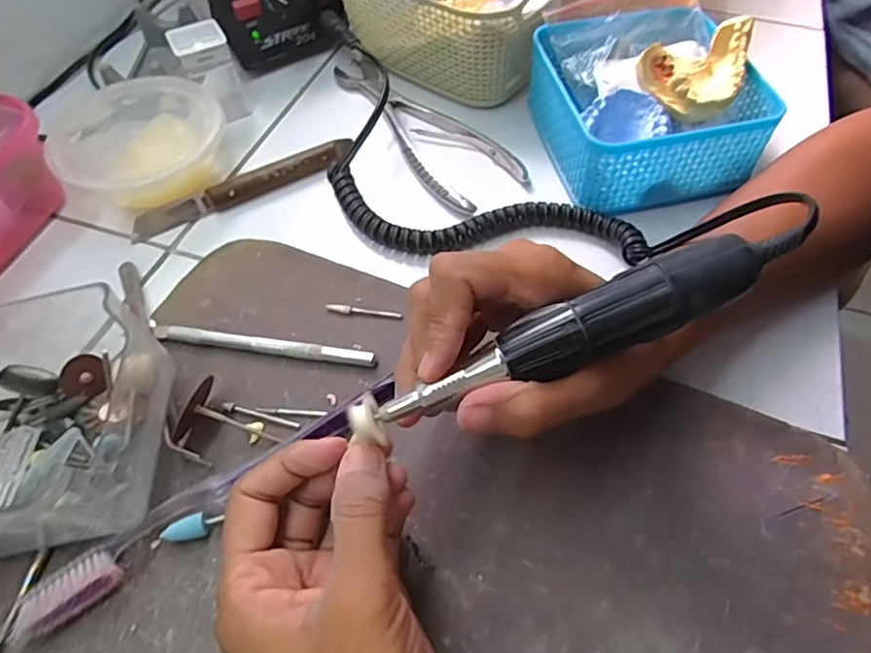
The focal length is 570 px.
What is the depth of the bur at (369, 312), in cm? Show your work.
Edges: (326, 308), (403, 315)
Actual size ≈ 4.4 cm
Apparent size = √((403 − 326)² + (315 − 308)²) = 77 px
Distance from the camera = focal length × actual size / apparent size = 570 × 4.4 / 77 = 32.6 cm
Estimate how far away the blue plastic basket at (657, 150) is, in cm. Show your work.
Edges: (528, 110), (786, 110)
Actual size ≈ 17.6 cm
Apparent size = 786 − 528 = 258 px
Distance from the camera = focal length × actual size / apparent size = 570 × 17.6 / 258 = 38.9 cm
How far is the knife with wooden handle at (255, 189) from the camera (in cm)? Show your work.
Edges: (133, 230), (351, 146)
Actual size ≈ 15.7 cm
Apparent size = √((351 − 133)² + (230 − 146)²) = 234 px
Distance from the camera = focal length × actual size / apparent size = 570 × 15.7 / 234 = 38.2 cm
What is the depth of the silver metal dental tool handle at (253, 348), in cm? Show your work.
Edges: (154, 332), (377, 361)
Actual size ≈ 12.2 cm
Apparent size = √((377 − 154)² + (361 − 332)²) = 225 px
Distance from the camera = focal length × actual size / apparent size = 570 × 12.2 / 225 = 30.9 cm
